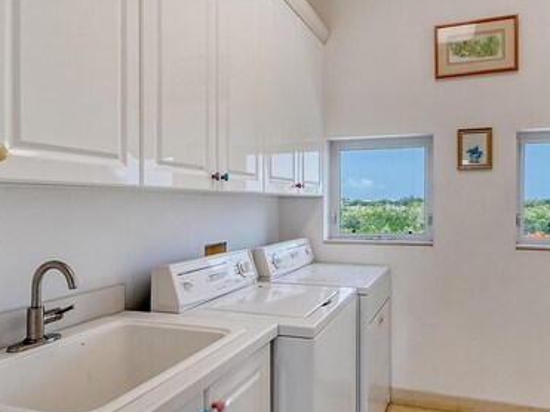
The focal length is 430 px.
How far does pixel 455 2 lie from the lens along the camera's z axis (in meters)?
2.38

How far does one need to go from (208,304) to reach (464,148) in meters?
1.66

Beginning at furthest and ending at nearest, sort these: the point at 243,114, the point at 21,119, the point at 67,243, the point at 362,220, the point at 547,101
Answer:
the point at 362,220, the point at 547,101, the point at 243,114, the point at 67,243, the point at 21,119

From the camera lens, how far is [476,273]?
2.37 m

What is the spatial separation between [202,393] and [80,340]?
49 centimetres

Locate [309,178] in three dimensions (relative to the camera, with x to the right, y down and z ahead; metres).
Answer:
(0.20, -0.16, 2.44)

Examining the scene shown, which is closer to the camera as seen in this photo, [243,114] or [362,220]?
[243,114]

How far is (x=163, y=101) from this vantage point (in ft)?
4.18

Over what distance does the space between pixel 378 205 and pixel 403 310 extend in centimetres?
66

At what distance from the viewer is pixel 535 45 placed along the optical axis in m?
2.22

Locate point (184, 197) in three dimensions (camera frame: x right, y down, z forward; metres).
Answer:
(-0.40, -0.04, 1.95)

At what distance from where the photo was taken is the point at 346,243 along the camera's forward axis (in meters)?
2.67

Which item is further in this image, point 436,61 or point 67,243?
point 436,61

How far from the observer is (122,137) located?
3.73 ft

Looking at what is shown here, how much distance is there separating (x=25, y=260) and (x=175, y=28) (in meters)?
0.82

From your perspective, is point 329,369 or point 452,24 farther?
point 452,24

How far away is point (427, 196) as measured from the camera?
2573 millimetres

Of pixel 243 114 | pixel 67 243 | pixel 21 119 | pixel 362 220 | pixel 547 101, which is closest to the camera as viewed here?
pixel 21 119

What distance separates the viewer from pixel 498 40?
228 cm

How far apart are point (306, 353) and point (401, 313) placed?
1361 millimetres

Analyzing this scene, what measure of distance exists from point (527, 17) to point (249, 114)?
1702 millimetres

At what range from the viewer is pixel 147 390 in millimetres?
926

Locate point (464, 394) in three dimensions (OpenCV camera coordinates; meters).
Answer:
(1.09, 1.08, 2.41)
